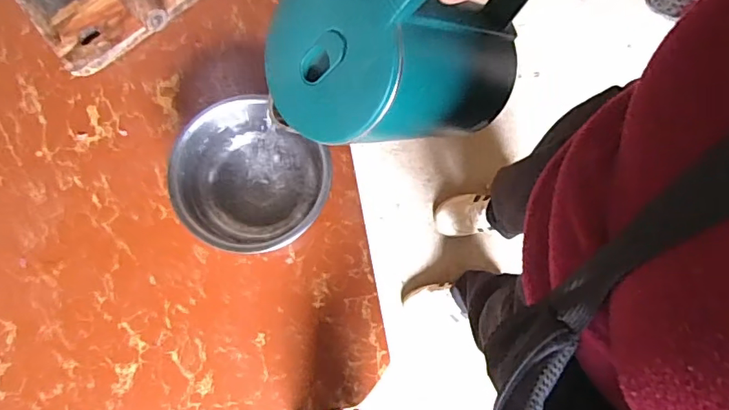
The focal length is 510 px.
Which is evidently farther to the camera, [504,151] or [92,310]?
[504,151]

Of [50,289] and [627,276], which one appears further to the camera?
[50,289]

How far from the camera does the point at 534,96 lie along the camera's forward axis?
51.19 inches

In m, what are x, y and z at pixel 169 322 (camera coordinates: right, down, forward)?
(-0.212, 0.127, 0.556)

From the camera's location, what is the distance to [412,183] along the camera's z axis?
48.19 inches

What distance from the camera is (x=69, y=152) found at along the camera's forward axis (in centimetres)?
60.1

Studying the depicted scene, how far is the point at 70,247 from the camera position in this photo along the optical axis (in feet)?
1.898

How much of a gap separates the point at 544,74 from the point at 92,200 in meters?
1.087

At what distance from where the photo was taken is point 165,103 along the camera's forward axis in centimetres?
61.6

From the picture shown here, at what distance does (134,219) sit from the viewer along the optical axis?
584mm

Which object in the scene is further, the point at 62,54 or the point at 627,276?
the point at 62,54

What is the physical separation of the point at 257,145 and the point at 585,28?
103.8cm

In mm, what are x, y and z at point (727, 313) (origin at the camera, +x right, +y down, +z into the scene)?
(121, 36, 170)

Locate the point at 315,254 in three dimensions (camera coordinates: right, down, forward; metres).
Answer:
(-0.054, 0.055, 0.570)

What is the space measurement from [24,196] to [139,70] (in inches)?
7.80

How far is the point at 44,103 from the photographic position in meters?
0.617

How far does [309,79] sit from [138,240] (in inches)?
12.23

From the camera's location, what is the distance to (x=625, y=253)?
0.763ft

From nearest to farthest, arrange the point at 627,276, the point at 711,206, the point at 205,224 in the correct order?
the point at 711,206
the point at 627,276
the point at 205,224

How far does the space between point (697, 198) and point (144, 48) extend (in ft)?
2.000

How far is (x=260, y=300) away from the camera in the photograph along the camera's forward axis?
562mm

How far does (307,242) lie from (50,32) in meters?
0.400

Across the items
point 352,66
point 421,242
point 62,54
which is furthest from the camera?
point 421,242
